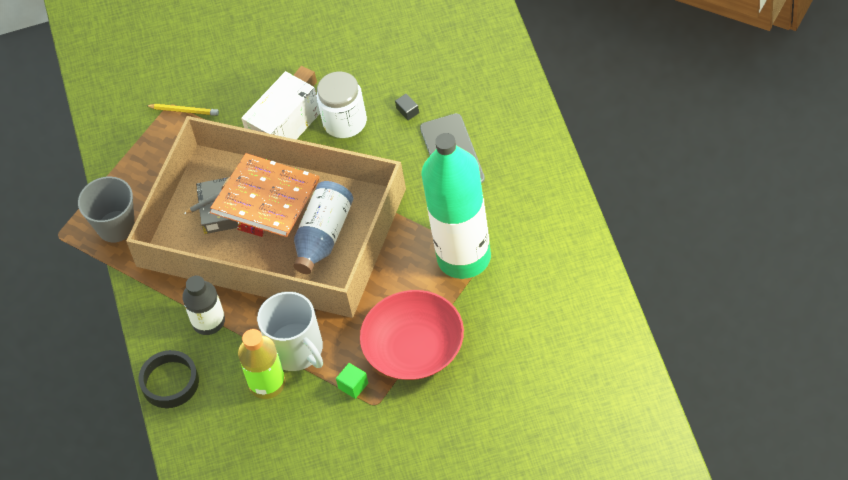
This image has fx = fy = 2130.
Checking: how far is the mug at (292, 330) from my camera right now, in m? Leave out the unit.
Answer:
3.38
Depth reading at the bottle at (261, 365), in m? Leave out the unit.
Answer:
3.24
Give me the range from the camera to point (455, 237). (in m) Leave out the unit.
Answer:
3.31
How far from the camera would you say the book at (265, 195) is, in m? Leave out the unit.
Answer:
3.41
In this picture, how far from the camera is point (229, 260), in m? Leave out the unit.
Answer:
3.47
What distance is point (473, 175) from the camera at, in m? Leave out the unit.
Answer:
3.22
quick q: point (517, 272) under 2 m from the cam? Write 1 for yes and 0 for no.
Answer:
0
I'm wondering how far the book at (265, 195) is from the mug at (292, 330). (in m) Leave out the unit.
Answer:
0.22
